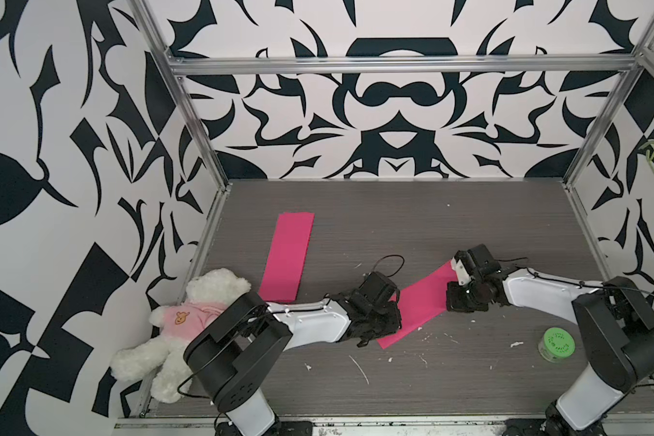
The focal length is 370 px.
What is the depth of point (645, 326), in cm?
48.8
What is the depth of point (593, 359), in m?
0.507
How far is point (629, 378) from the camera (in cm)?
46.0
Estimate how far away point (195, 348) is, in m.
0.477
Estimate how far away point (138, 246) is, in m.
0.865
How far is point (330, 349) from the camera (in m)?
0.875
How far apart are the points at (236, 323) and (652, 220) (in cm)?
94.5
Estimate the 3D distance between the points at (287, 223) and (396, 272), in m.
0.447
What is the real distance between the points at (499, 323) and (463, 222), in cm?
32.4
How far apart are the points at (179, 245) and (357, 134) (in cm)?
60.8
